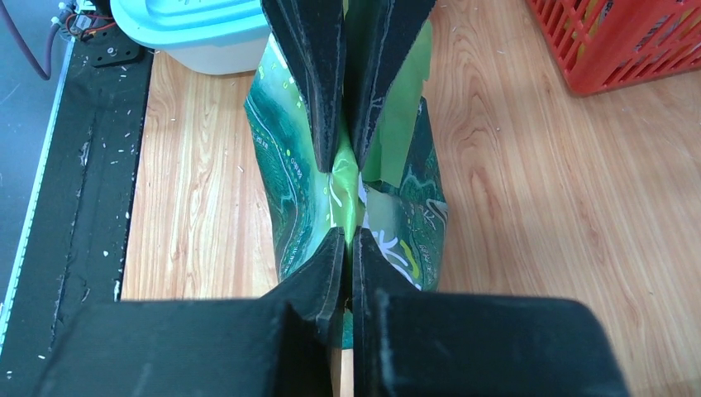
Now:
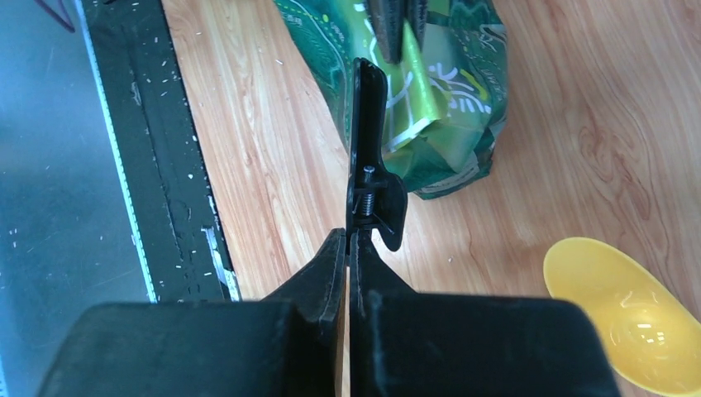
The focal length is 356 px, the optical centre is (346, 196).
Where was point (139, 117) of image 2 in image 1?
[76, 177]
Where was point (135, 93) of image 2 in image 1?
[83, 152]
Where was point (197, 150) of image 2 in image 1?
[124, 228]
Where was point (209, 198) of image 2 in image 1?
[116, 283]
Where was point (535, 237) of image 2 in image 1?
out of view
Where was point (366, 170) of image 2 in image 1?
moved
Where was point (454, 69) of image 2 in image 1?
[394, 239]
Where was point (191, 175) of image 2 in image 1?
[106, 253]
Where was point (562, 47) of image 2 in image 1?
[494, 232]
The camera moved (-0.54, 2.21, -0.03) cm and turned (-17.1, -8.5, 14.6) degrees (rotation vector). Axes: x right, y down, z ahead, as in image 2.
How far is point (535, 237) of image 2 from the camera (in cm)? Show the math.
In image 1: out of view, so can't triangulate
Depth by eye ≈ 29.1 cm
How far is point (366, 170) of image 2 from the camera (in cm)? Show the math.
In image 1: it moved, so can't triangulate
Depth by eye ≈ 13.5 cm
